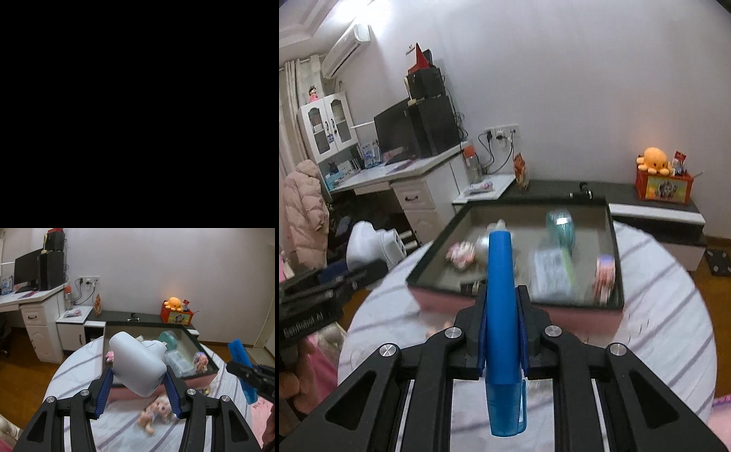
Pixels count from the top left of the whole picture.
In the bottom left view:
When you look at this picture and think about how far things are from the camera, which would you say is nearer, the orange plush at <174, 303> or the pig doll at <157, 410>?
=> The pig doll
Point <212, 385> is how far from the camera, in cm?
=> Roughly 28.2 centimeters
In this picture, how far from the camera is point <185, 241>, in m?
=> Roughly 0.947 meters
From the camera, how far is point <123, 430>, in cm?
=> Roughly 17.7 centimeters
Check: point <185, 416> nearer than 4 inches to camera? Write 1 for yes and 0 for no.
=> 1
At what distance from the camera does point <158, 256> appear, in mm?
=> Roughly 1061 millimeters
